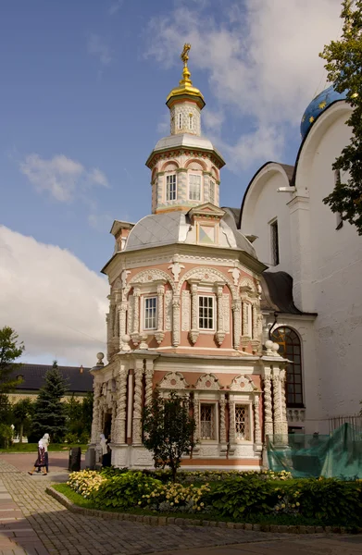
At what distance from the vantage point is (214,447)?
64.3 ft

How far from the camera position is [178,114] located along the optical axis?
26812mm

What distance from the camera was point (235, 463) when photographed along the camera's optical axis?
64.3ft

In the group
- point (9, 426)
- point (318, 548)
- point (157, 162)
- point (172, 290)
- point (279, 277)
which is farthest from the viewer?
point (9, 426)

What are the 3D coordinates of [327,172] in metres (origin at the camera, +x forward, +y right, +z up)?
(28.89, 7.21, 5.18)

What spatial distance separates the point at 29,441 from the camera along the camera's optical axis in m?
51.8

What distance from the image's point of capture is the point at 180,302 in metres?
21.0

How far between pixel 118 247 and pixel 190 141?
5.75 m

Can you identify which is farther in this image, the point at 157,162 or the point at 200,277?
the point at 157,162

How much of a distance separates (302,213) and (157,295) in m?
11.7

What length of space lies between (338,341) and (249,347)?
6695 millimetres

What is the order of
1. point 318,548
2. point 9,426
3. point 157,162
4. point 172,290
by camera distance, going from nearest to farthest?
point 318,548, point 172,290, point 157,162, point 9,426

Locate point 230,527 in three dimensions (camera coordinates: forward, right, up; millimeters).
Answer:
(11492, 980, -4911)

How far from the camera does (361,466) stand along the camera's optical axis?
53.9 feet

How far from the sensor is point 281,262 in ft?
104

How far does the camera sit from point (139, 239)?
2247 centimetres

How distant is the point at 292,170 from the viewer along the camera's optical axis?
32.2 meters

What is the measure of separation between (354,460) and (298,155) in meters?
17.9

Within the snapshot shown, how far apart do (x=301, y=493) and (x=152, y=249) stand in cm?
1162

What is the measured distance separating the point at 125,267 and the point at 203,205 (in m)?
3.77

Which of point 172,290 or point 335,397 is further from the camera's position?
point 335,397

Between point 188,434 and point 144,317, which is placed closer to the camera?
point 188,434

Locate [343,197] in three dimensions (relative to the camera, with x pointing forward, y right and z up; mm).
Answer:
(16047, 4461, 2193)
